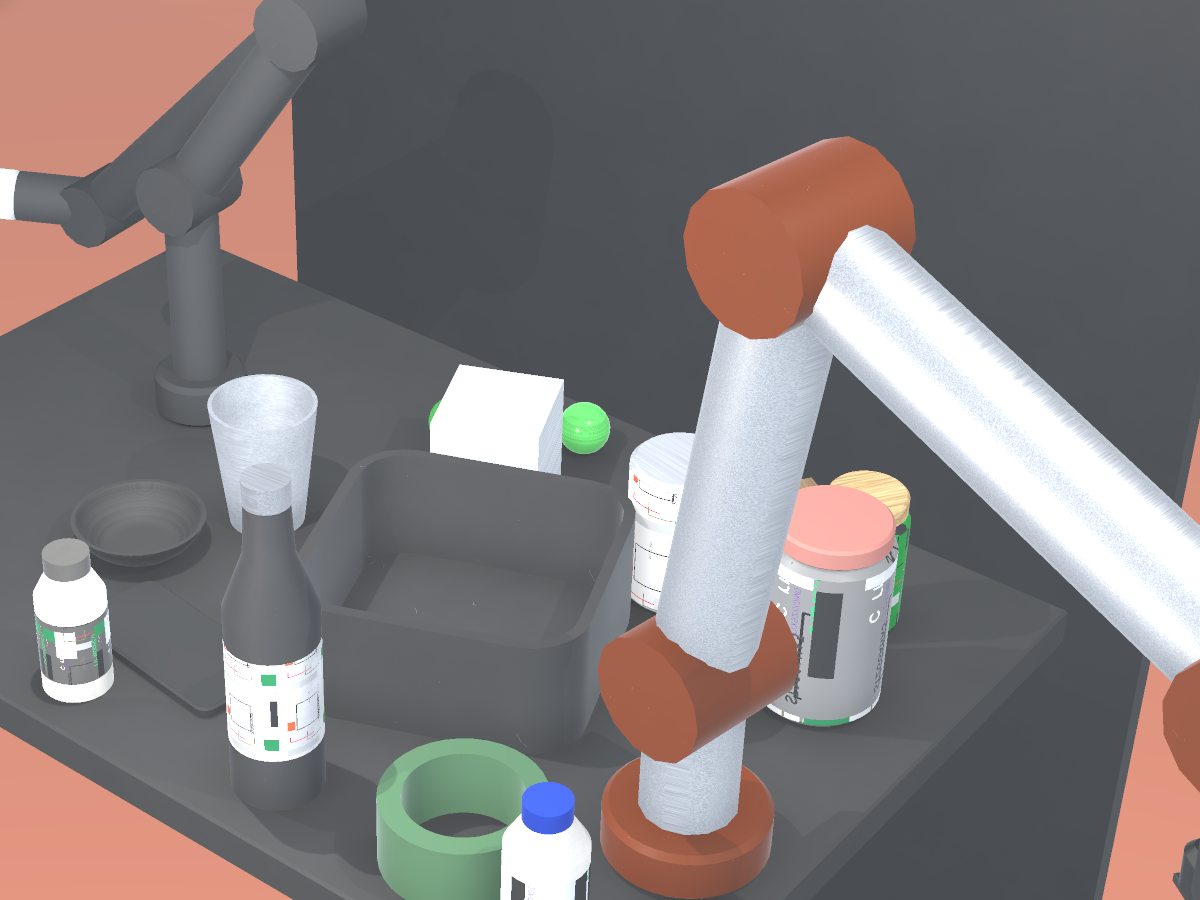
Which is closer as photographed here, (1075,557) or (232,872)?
(1075,557)

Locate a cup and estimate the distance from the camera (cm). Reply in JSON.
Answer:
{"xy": [263, 434], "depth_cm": 172.6}

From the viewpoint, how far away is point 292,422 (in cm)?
179.8

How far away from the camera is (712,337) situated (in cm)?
204.0

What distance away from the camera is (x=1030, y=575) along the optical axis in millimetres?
1946

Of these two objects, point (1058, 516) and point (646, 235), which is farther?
point (646, 235)

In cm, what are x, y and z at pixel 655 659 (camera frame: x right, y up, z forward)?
(3.2, -11.9, 141.3)

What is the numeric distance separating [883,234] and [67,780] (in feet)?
4.987

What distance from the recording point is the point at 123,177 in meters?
1.960

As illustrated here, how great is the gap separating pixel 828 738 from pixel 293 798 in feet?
1.153

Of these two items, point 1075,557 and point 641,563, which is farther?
point 641,563

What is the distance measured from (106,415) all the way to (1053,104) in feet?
2.471

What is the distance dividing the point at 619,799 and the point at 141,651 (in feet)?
1.180

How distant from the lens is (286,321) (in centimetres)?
204.6

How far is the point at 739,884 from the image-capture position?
58.93 inches

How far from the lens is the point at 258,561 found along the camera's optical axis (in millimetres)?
1459

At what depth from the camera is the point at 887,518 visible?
1.589 m

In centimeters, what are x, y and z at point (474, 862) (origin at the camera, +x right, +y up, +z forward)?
(-7.4, -24.2, 145.4)
